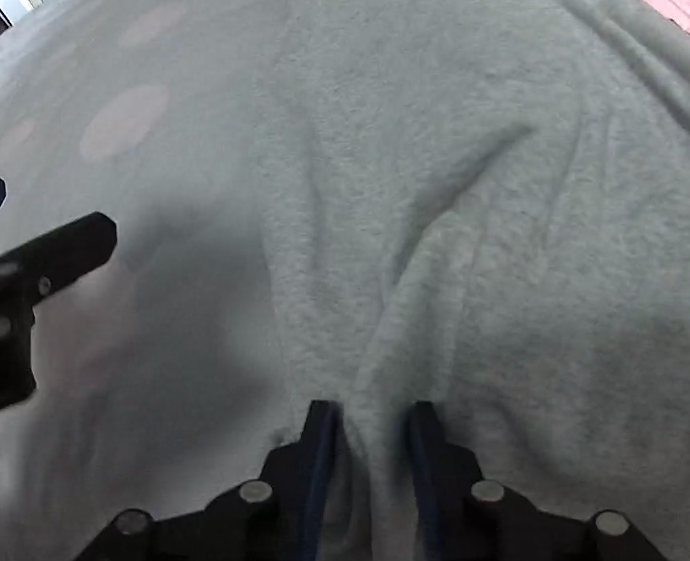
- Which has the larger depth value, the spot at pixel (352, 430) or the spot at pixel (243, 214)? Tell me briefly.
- Probably the spot at pixel (243, 214).
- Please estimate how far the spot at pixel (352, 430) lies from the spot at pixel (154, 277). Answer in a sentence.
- My estimate is 12.6 centimeters.
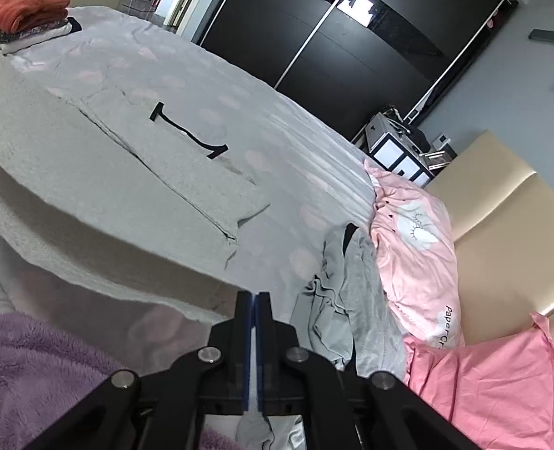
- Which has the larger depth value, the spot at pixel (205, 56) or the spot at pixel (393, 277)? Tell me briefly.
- Probably the spot at pixel (205, 56).
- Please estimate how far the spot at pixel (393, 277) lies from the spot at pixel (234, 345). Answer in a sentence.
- My estimate is 63.2 centimeters.
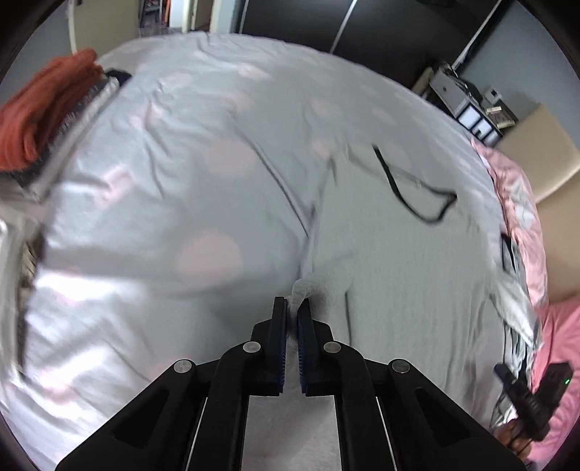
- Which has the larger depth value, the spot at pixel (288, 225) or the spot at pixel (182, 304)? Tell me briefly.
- Probably the spot at pixel (288, 225).
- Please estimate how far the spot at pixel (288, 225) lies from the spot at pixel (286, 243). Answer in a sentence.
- My estimate is 2.5 centimeters.
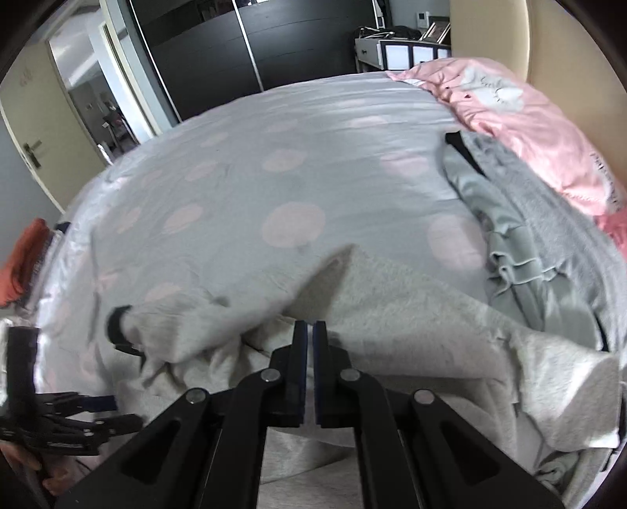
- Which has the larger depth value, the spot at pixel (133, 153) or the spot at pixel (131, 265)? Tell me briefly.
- Probably the spot at pixel (133, 153).
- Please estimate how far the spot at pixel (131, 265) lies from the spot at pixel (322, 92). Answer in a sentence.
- My estimate is 65.8 centimeters.
